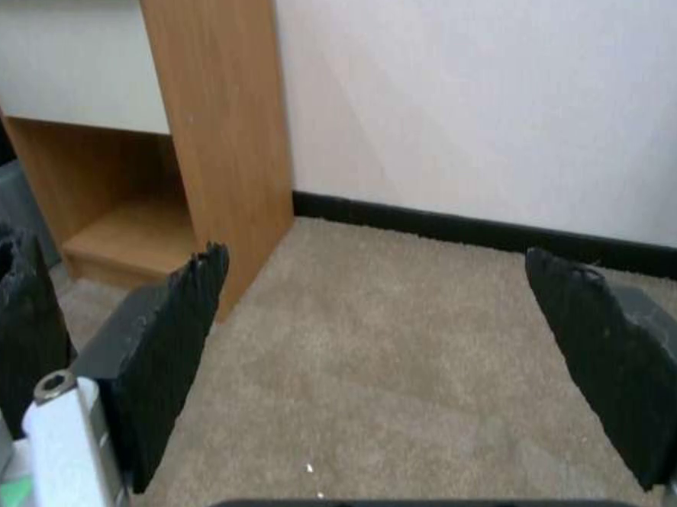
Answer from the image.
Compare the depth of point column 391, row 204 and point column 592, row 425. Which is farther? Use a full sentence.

Checking point column 391, row 204 against point column 592, row 425, the farther from the camera turns out to be point column 391, row 204.

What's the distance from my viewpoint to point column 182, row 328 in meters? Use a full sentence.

Relative to the camera, point column 182, row 328 sits at a depth of 0.10 m.

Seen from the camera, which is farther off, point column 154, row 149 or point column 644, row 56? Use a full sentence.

Seen from the camera, of point column 154, row 149 and point column 644, row 56 the further one is point column 154, row 149.

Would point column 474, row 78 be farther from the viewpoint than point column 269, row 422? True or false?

True.

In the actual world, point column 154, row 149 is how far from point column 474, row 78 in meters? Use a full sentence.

Going straight from point column 154, row 149 to point column 474, row 78 covers 0.79 m.

